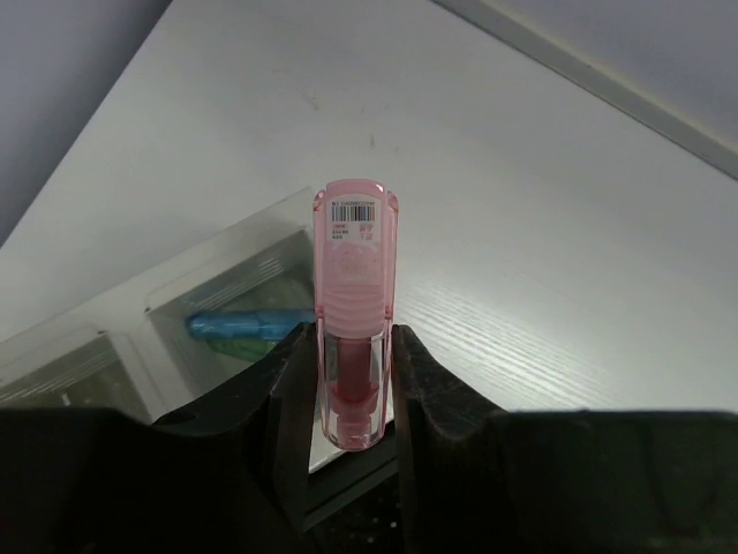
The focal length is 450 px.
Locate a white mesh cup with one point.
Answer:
(228,248)

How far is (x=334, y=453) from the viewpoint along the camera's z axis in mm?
183

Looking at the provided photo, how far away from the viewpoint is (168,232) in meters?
0.31

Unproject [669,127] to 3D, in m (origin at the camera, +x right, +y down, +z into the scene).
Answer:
(0.260, -0.136, 0.390)

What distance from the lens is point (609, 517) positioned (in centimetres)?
2.9

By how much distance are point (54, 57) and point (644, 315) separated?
0.45m

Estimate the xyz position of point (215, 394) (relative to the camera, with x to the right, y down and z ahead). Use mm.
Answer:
(-31, 21, 88)

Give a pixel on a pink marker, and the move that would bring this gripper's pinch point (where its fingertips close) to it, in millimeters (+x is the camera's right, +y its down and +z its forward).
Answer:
[355,302], offset (1, -11, -15)

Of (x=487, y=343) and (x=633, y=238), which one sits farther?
(x=633, y=238)

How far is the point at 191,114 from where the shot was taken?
12.56 inches

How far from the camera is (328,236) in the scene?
0.13m

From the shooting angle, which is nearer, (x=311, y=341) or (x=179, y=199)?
(x=311, y=341)

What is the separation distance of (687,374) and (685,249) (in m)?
0.10

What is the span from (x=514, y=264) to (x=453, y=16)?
20.8 centimetres

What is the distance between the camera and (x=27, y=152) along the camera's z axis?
0.971ft

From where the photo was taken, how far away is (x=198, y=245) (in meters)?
0.19

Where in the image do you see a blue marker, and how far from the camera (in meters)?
(236, 324), 0.214 meters

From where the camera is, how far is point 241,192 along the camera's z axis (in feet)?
1.04

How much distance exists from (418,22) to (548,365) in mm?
285

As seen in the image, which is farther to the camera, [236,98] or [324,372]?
[236,98]
